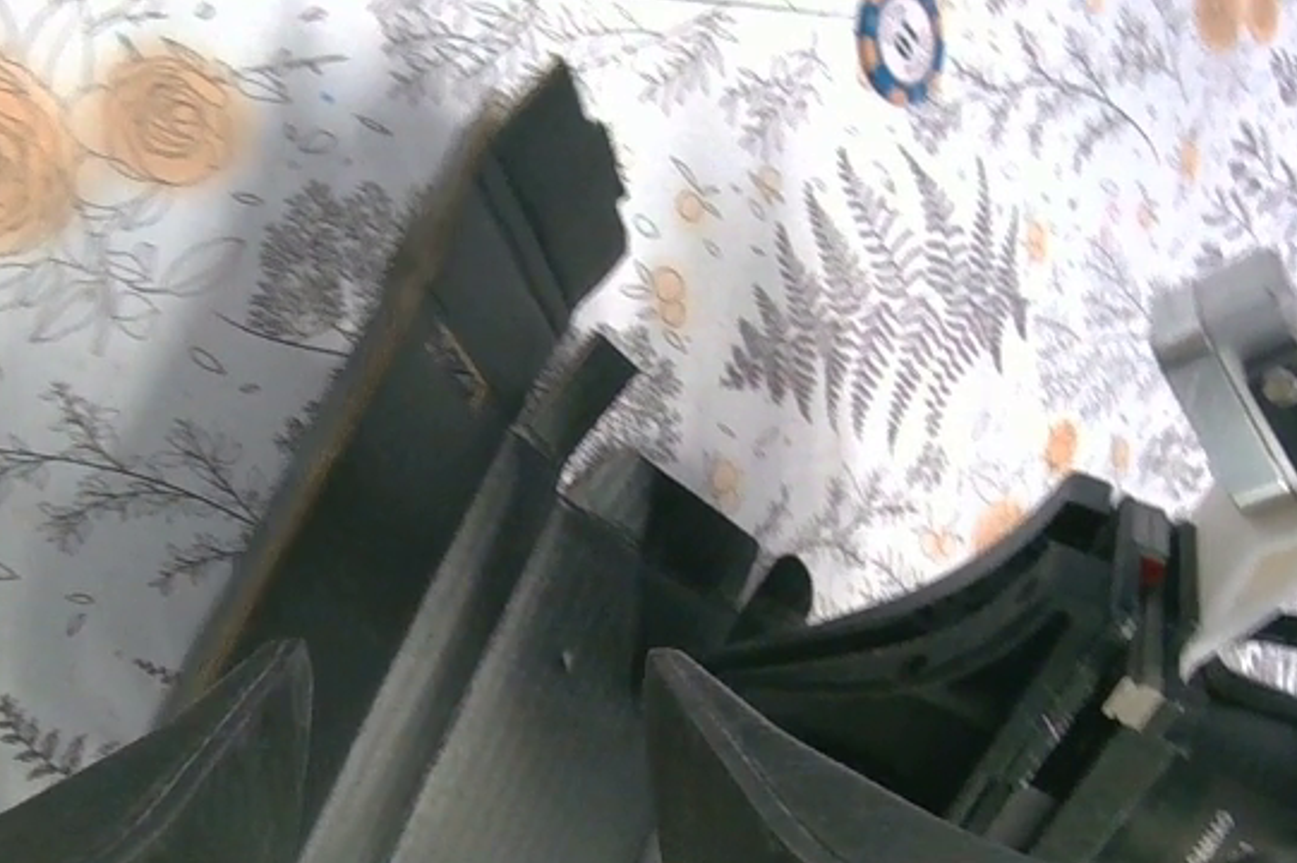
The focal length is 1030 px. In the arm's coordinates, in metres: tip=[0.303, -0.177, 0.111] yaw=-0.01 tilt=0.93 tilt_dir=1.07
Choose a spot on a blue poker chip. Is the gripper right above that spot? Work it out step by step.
Blue poker chip: at (897, 10)
Where the gripper would land: (243, 582)
Error right in the image ≈ 0.215 m
Error up in the image ≈ 0.172 m
Image right, in the arm's axes = (cos(yaw), sin(yaw)) = (cos(-0.01), sin(-0.01)) = (1.000, -0.010)
Image up, in the arm's axes = (-sin(yaw), cos(yaw)) = (0.010, 1.000)
Move = error right × image right + error up × image up = 0.215 × (1.000, -0.010) + 0.172 × (0.010, 1.000) = (0.217, 0.170) m
Goal = tip + move = (0.303, -0.177) + (0.217, 0.170) = (0.520, -0.007) m
Length of the move = √(0.217² + 0.170²) = 0.276 m
Lined up (within 0.02 m)? 0.276 ≥ 0.02, so no
